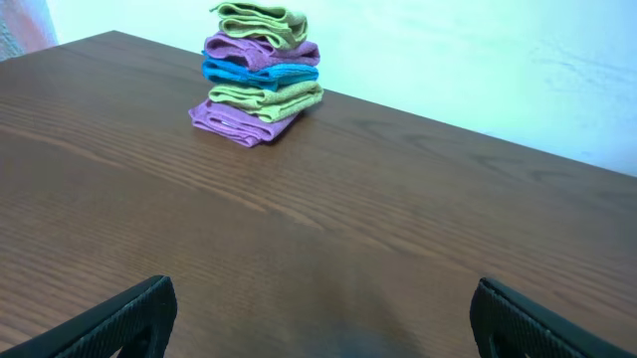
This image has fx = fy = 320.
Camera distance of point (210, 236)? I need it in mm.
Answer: 297 mm
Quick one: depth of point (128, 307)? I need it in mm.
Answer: 73 mm
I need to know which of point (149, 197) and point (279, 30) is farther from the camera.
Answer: Point (279, 30)
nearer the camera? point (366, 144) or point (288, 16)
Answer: Point (288, 16)
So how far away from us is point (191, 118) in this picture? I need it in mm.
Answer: 444 mm
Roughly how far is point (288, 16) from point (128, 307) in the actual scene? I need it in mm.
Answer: 403 mm
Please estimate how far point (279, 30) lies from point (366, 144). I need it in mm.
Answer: 198 mm
